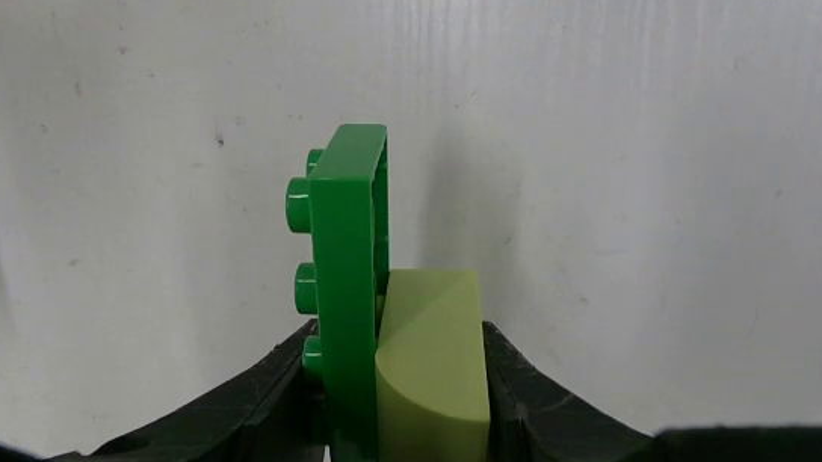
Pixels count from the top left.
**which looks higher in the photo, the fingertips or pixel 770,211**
pixel 770,211

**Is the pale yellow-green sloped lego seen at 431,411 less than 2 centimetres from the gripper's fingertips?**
no

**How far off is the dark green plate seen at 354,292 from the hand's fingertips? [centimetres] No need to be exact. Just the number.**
5

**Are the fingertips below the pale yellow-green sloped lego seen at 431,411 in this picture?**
no

